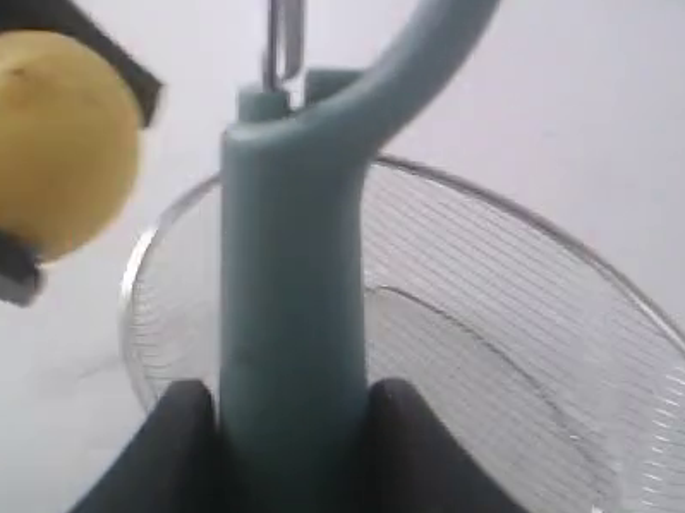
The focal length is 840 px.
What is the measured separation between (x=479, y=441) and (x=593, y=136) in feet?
0.774

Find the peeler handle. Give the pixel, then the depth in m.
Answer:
[294, 362], 0.102 m

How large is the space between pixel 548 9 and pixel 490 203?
0.854ft

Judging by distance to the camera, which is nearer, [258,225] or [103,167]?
[258,225]

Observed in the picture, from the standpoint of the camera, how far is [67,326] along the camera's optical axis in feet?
1.545

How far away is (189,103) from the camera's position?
576 millimetres

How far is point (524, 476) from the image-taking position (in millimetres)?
435

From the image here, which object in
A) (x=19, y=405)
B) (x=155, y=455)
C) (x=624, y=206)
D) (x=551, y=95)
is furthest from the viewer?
(x=551, y=95)

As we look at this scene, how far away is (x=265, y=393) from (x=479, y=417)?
365 mm

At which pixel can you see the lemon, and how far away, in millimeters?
[28, 143], 204 millimeters

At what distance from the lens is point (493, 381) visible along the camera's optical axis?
1.522ft

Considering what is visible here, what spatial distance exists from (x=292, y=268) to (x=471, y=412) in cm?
36.8

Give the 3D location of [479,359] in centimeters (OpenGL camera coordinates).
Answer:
(7.4, -5.6, -47.1)

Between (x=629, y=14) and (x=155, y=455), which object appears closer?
(x=155, y=455)

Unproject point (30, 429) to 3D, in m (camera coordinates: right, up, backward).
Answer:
(-0.162, -0.090, -0.435)

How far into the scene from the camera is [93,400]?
0.446 m

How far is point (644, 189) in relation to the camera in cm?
54.8

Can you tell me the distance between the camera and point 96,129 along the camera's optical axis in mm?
215

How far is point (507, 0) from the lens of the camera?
650 millimetres
